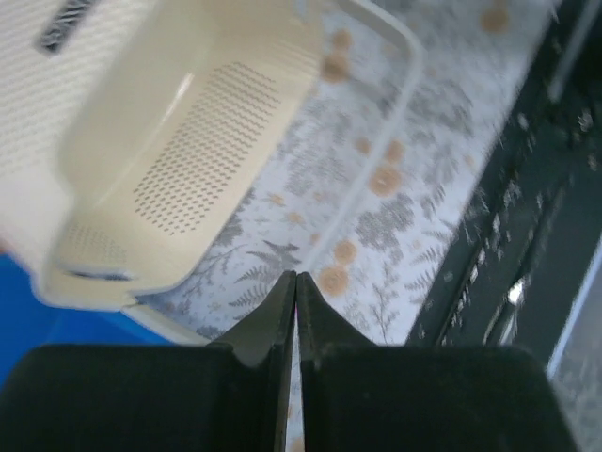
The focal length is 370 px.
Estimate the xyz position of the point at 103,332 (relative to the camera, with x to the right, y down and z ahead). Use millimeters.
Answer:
(-271, 138, 494)

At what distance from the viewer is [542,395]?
0.03 m

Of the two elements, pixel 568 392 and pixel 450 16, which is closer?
pixel 568 392

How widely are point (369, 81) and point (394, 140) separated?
0.09m

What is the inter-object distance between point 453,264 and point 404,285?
0.222ft

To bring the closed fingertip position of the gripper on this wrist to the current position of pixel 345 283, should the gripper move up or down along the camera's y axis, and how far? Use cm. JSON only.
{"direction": "down", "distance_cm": 4.9}

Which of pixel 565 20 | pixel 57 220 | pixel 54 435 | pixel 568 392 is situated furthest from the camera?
pixel 565 20

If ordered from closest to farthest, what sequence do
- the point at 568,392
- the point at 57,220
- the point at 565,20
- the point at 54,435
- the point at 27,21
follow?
1. the point at 54,435
2. the point at 57,220
3. the point at 27,21
4. the point at 568,392
5. the point at 565,20

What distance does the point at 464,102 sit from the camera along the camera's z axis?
1.579 ft

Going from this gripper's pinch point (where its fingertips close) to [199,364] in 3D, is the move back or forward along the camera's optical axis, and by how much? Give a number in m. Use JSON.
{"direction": "back", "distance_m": 0.116}

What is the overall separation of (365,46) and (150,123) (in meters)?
0.33

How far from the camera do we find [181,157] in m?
0.52

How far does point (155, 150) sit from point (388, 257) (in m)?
0.36

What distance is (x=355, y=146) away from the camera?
49.1 cm

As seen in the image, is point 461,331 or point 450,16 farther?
point 450,16

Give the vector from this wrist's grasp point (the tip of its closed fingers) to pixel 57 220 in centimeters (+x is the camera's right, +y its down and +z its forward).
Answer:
(-15.8, -2.5, 8.9)

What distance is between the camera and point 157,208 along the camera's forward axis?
1.686 ft

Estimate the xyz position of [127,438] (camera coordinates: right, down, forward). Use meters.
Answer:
(-0.014, 0.017, 0.029)

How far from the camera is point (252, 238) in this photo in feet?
1.62

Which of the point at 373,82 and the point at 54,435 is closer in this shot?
the point at 54,435

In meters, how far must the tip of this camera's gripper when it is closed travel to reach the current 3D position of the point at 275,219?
0.35

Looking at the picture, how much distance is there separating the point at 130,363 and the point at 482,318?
0.49 m

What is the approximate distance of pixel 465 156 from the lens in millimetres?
474

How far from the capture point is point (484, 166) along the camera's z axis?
474 millimetres

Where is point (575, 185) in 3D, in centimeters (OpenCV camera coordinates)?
(34.0, -5.8, 45.1)

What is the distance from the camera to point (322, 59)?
1.671 ft

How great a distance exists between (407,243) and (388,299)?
0.08m
